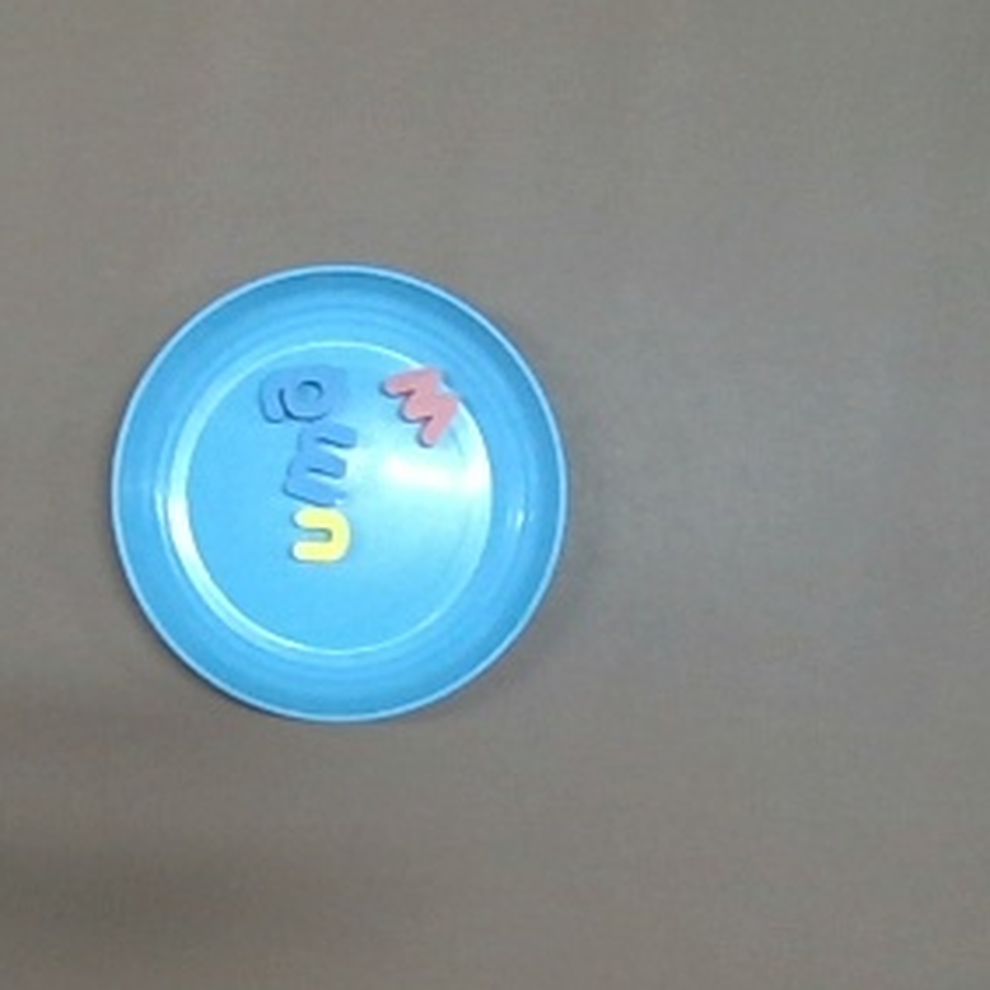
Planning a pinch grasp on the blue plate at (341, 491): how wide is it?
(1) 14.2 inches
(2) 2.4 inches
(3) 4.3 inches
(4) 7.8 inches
4
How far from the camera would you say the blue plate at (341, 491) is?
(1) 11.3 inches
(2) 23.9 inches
2
